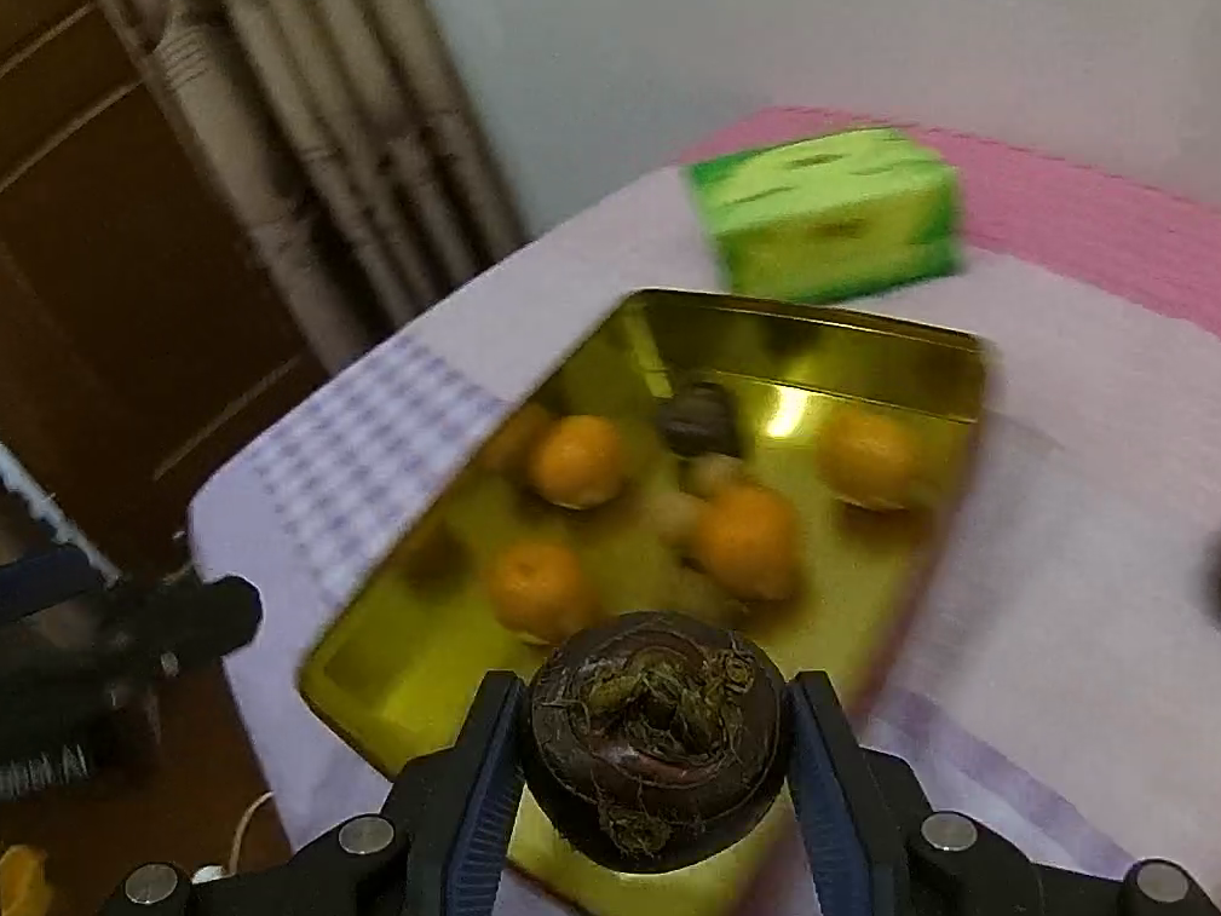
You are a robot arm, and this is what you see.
To grasp the dark brown round fruit at (655, 747), the gripper must open about 3.9 cm.
Between the dark brown round fruit at (655, 747) and the gold metal tray at (392, 675), the one more in the foreground is the dark brown round fruit.
Measured in 3D, the distance from the dark brown round fruit at (655, 747) to the gold metal tray at (392, 675) is 21.6 cm.
The camera sees the green tissue box at (836, 217) at a depth of 34.6 cm.
